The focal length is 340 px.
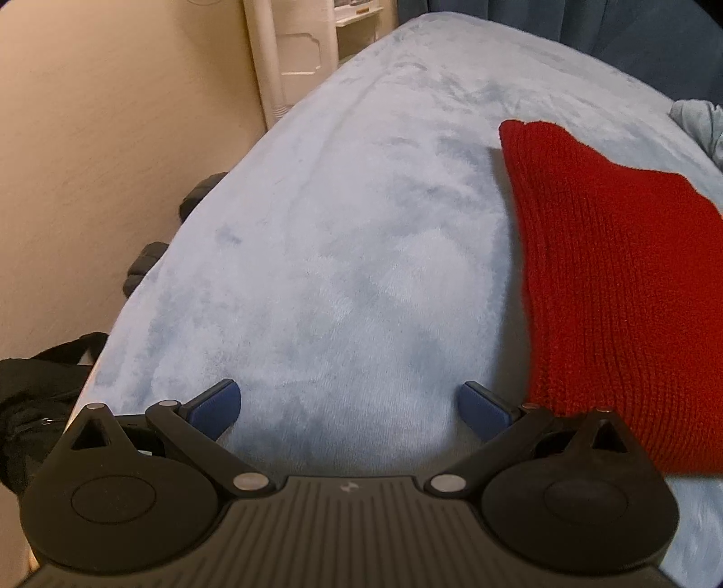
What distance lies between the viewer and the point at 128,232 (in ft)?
1.913

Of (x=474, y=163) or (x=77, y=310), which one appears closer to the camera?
(x=474, y=163)

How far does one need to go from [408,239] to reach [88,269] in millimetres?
619

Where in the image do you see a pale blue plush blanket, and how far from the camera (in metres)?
(362, 253), 0.194 metres

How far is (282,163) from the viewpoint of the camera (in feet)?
0.845

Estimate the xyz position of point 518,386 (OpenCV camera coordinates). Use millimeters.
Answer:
(81, 41, 147)

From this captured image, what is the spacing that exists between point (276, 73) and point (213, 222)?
0.632m

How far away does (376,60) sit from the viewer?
1.363 feet

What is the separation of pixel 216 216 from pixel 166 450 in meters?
0.186

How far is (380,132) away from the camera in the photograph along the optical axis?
0.909ft

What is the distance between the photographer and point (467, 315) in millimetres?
170

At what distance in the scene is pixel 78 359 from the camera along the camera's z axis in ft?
1.359

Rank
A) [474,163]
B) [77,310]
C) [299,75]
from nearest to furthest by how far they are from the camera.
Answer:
[474,163]
[77,310]
[299,75]

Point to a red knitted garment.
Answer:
(615,290)

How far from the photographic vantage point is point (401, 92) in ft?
1.099

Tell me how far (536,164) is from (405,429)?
0.645ft

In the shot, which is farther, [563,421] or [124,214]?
[124,214]

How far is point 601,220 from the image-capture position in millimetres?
157

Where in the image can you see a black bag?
(32, 398)

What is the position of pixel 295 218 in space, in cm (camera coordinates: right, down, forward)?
(-3.7, -5.5, 21.5)
